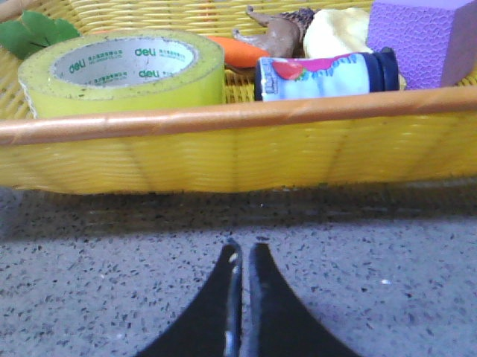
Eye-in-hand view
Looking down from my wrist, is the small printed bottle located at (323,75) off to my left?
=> Nope.
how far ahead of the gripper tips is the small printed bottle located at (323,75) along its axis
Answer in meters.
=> 0.113 meters.
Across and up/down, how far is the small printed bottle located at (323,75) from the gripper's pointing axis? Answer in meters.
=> Right: 0.047 meters and up: 0.049 meters.
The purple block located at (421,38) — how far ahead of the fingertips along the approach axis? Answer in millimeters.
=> 164 millimeters.
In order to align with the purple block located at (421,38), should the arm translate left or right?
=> Right.
